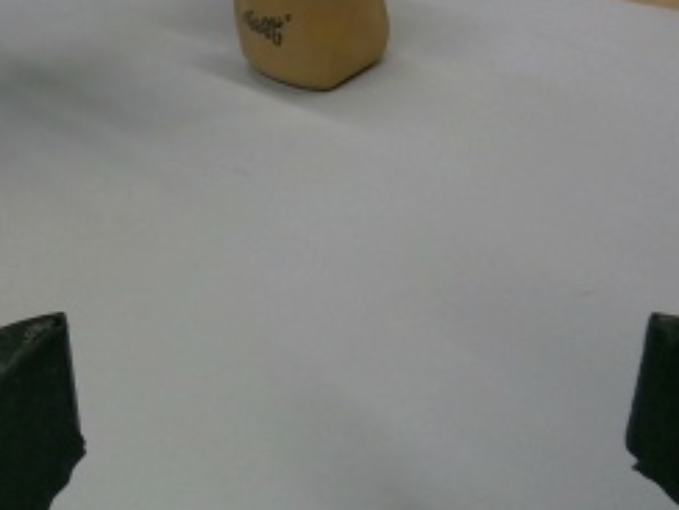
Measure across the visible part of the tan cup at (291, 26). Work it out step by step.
Actual size ≈ 7.9 cm
Edge pixels: (237, 26), (388, 26)
Apparent size = 388 - 237 = 151 px
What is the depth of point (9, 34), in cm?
45.1
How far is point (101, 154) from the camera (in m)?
0.304
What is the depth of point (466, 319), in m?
0.195
